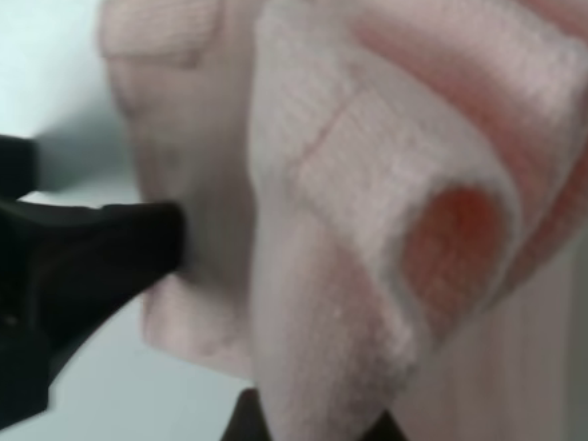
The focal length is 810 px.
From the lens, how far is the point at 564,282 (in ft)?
0.658

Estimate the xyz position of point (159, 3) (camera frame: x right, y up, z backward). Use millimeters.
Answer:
(-41, 66, -247)

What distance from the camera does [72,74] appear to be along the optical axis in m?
0.285

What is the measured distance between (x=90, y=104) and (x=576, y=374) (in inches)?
7.09

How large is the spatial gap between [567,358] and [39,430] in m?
0.233

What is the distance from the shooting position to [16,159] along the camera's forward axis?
0.298m

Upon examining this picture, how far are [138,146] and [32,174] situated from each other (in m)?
0.059

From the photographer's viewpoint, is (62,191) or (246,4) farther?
(62,191)

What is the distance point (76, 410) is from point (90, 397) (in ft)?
0.038

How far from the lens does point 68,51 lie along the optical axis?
0.929ft

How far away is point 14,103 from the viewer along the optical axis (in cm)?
30.6

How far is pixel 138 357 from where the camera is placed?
302 millimetres

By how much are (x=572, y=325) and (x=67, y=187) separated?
0.186 meters

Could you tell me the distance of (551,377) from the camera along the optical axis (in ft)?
0.684

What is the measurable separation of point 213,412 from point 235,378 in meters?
0.020

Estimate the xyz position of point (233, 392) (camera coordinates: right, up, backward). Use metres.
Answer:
(-0.021, -0.059, -0.278)

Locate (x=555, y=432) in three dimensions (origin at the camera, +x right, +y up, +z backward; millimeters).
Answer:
(67, -54, -211)

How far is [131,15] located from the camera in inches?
9.95

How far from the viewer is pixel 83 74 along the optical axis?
28.2 centimetres
